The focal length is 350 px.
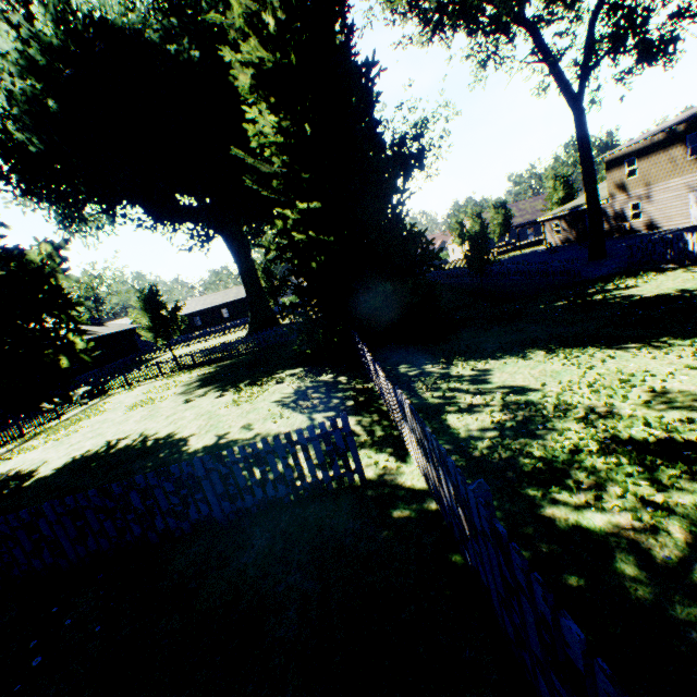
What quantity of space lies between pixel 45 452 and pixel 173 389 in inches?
251

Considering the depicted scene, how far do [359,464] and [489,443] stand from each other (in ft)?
7.58

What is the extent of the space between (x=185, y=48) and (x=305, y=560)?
3210 cm

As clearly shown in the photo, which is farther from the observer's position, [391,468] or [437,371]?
[437,371]

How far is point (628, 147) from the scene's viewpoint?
28.3 meters

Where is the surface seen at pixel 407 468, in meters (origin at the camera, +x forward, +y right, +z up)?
(6.09, 1.04, -2.10)

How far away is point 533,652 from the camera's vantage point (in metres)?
2.41

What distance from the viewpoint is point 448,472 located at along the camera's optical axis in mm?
3486

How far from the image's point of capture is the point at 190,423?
12430 mm

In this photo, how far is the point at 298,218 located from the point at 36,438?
16.6 m

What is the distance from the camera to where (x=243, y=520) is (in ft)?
19.6

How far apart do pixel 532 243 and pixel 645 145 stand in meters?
20.8

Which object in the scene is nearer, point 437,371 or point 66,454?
point 437,371

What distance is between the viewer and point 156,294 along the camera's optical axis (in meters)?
27.7

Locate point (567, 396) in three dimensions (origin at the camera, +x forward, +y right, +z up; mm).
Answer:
(6918, 4356, -962)

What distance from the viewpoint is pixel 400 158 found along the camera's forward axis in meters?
34.1

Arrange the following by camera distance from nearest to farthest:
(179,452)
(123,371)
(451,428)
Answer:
(451,428) → (179,452) → (123,371)

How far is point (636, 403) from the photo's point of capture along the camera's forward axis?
6062mm

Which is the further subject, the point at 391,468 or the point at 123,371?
the point at 123,371

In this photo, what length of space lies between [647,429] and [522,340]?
235 inches

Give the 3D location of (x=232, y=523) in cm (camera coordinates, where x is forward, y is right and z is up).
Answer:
(598, -199, -300)

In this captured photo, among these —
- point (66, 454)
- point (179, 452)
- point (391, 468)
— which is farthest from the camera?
point (66, 454)

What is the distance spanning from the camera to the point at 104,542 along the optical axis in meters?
5.83
